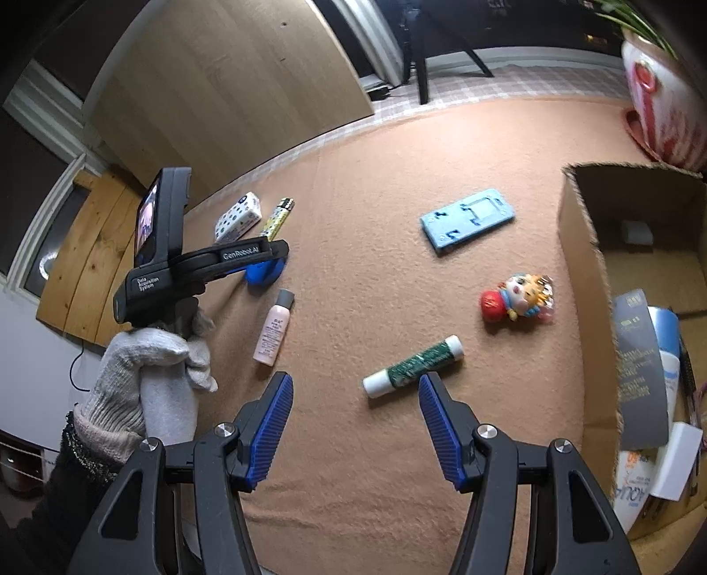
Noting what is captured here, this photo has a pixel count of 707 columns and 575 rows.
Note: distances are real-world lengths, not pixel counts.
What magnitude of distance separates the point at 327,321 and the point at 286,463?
0.13 meters

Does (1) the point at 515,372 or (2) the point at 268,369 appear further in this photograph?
(2) the point at 268,369

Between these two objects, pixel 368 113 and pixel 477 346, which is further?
pixel 368 113

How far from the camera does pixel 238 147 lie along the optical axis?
1.358ft

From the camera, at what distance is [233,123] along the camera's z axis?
1.214ft

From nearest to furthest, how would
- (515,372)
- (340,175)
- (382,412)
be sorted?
(515,372), (382,412), (340,175)

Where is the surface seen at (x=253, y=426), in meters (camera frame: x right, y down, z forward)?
(-0.033, 0.038, 0.078)

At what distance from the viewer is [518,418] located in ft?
0.46

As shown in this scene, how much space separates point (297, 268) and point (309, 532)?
0.25 meters

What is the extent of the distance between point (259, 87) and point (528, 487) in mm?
572

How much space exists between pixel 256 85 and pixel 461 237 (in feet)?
1.32

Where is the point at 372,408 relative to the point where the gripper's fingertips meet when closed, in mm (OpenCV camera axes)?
(12, 36, 59)

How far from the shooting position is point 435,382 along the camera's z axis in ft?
0.34

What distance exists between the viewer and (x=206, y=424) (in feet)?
0.85

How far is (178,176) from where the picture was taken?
0.540 ft

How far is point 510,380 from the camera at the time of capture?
0.15 m

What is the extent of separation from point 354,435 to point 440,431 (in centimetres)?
11.7

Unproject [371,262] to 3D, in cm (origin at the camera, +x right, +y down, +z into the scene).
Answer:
(1.4, -4.0, 23.8)

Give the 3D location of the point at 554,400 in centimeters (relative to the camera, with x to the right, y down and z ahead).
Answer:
(12.7, 5.9, 13.3)

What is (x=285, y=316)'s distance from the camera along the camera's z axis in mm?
247

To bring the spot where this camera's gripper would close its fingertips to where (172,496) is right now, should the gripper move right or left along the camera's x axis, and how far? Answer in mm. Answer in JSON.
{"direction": "left", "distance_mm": 57}

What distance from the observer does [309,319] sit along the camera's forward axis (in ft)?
0.80

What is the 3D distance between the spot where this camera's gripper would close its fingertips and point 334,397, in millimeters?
85

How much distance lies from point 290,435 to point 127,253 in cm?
63.0

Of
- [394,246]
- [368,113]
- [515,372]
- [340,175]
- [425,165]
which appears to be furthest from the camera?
[368,113]

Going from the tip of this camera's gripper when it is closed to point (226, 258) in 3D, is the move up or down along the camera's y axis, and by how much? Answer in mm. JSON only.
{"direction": "up", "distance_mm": 73}
